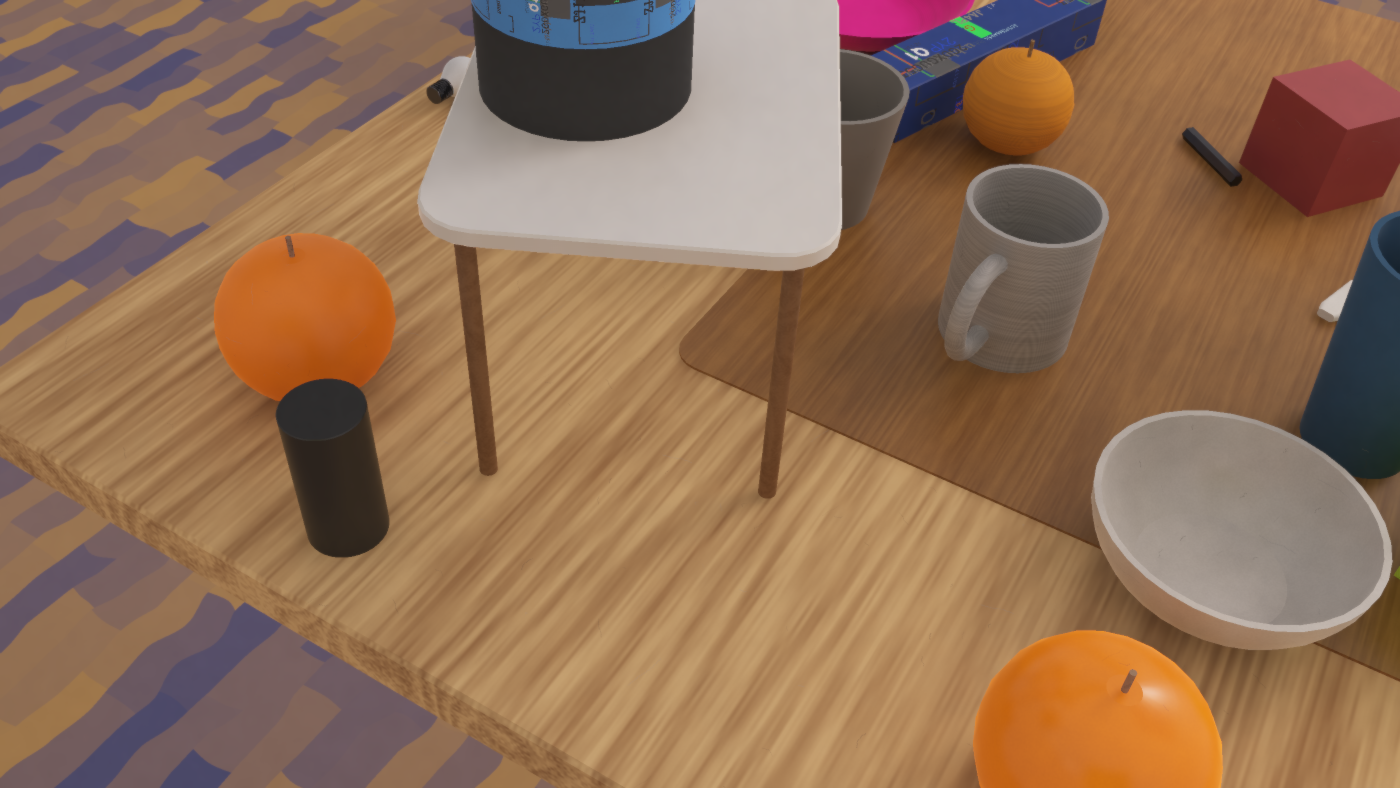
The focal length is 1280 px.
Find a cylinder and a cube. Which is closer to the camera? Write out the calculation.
Cylinder: pixel (334, 466), depth ≈ 50.0 cm
Cube: pixel (1326, 137), depth ≈ 71.7 cm
Depths: 50.0 < 71.7
Closer: cylinder
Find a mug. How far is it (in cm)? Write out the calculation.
Pixel: (1019, 270)
Opposite edges: (996, 370), (1047, 167)
Apparent size = sqrt((1047 - 996)^2 + (370 - 167)^2) = 209 px
Physical size ≈ 10.3 cm
Depth = focal length * physical size / apparent size = 1280 * 10.3 / 209 = 63.1 cm
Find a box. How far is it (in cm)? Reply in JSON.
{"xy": [976, 38], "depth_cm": 80.5}
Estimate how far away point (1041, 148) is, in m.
0.759
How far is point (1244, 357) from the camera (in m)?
0.653
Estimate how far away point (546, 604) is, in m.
0.526
